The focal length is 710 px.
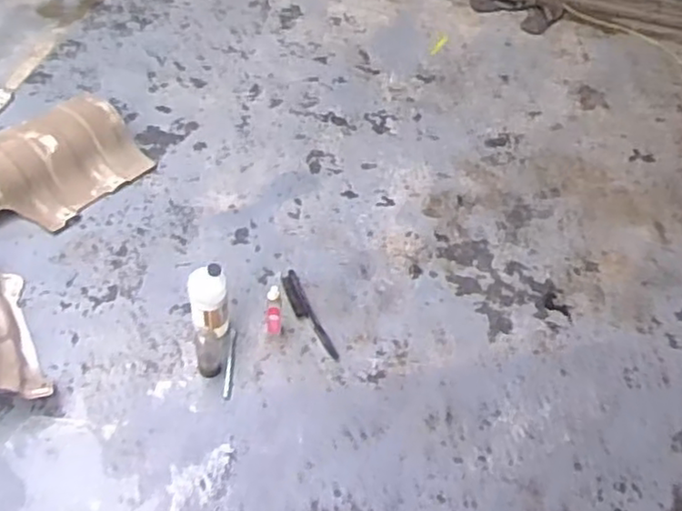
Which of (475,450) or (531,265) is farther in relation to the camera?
(531,265)

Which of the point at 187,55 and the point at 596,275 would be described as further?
the point at 187,55

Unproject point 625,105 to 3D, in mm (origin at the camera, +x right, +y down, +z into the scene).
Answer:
(905, -476, 2274)

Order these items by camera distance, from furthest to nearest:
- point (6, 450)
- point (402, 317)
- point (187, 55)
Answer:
point (187, 55), point (402, 317), point (6, 450)

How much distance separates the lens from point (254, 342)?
65.29 inches

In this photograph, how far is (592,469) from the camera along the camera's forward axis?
1504 mm

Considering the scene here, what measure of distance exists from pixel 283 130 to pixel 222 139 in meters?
0.186

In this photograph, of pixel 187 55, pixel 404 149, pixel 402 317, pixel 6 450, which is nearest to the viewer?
pixel 6 450

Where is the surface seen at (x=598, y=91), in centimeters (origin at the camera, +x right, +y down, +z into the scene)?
(83.4, -53.1, 230.9)

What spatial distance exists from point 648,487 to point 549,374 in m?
0.310

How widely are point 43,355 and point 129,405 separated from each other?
0.769 feet

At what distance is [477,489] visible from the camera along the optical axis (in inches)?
56.73

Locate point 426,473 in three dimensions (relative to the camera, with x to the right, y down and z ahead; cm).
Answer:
(17.3, 44.3, 145.3)

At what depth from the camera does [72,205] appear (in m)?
1.882

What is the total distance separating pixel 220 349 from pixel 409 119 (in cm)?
98.4

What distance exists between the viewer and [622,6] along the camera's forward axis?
260.4cm

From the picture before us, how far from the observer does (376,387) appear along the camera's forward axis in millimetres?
1599

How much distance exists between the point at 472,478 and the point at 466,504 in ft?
0.180

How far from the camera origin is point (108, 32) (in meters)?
2.375

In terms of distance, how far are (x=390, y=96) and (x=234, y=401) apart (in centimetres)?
115.5

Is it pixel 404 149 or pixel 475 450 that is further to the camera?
pixel 404 149

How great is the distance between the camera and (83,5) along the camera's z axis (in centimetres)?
246.6

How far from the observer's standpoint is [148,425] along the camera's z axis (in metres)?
1.508
